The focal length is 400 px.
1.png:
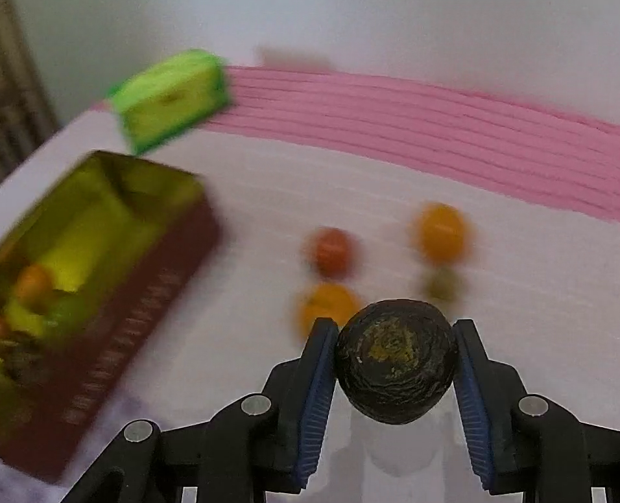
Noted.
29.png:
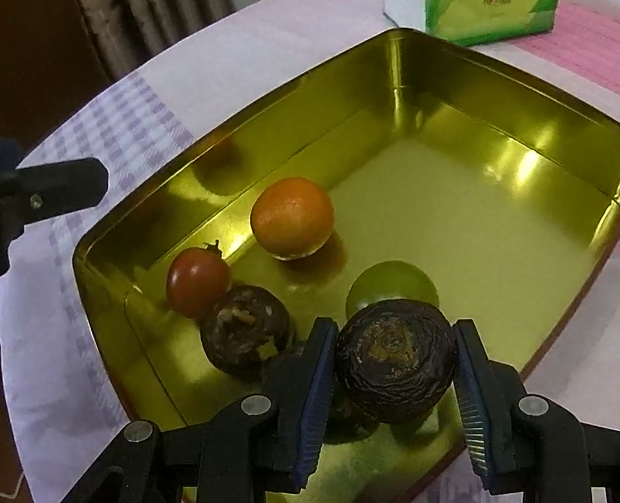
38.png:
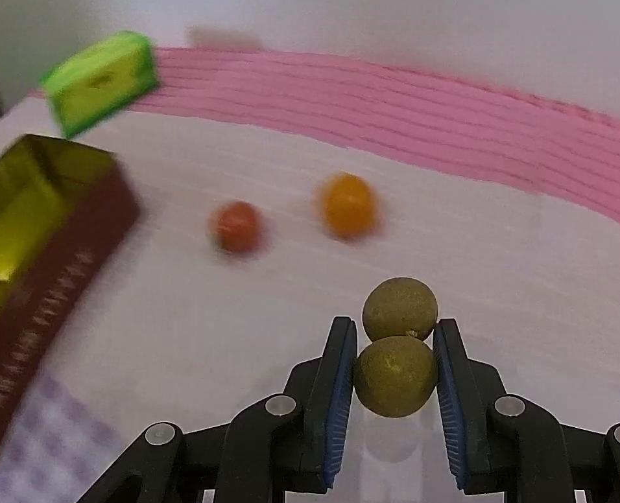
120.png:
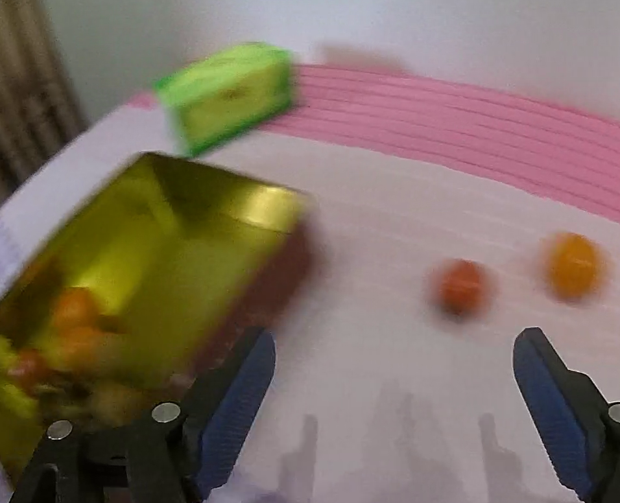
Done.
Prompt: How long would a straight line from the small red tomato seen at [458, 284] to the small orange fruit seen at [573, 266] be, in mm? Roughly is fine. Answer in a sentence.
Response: The direct distance between the small red tomato seen at [458, 284] and the small orange fruit seen at [573, 266] works out to 65 mm.

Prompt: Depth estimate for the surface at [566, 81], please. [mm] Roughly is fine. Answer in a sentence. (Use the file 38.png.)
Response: The estimated depth of the surface at [566, 81] from the camera is 295 mm.

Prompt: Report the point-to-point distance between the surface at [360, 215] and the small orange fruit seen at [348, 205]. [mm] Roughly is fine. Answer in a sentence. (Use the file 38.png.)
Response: The actual distance between the surface at [360, 215] and the small orange fruit seen at [348, 205] is close to 10 mm.

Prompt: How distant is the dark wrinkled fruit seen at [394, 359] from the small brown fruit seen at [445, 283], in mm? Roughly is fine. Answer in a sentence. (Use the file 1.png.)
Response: The actual distance between the small brown fruit seen at [445, 283] and the dark wrinkled fruit seen at [394, 359] is close to 117 mm.

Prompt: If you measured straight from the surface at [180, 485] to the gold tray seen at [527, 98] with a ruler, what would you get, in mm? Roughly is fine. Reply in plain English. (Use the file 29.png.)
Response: Straight-line distance, the surface at [180, 485] to the gold tray seen at [527, 98]: 220 mm.

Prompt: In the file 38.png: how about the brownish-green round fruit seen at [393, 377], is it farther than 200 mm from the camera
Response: no

